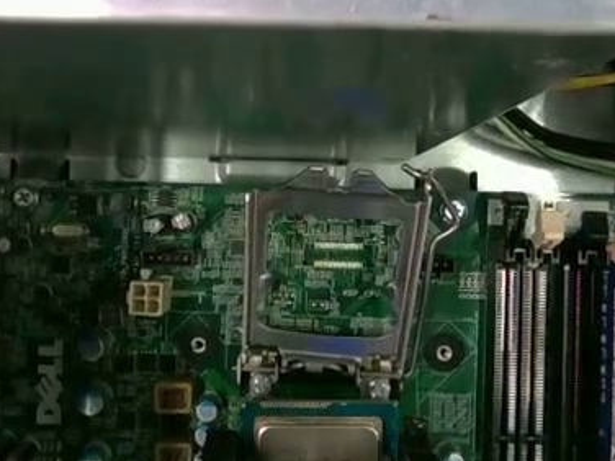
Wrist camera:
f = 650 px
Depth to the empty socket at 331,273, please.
Depth: 20.1 cm.
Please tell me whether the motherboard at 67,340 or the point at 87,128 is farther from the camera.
The more distant is the motherboard at 67,340.
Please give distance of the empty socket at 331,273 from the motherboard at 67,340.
I get 8.5 cm.
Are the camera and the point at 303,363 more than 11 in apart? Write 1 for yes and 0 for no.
0
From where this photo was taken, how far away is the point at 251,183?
I'd estimate 20.2 cm.
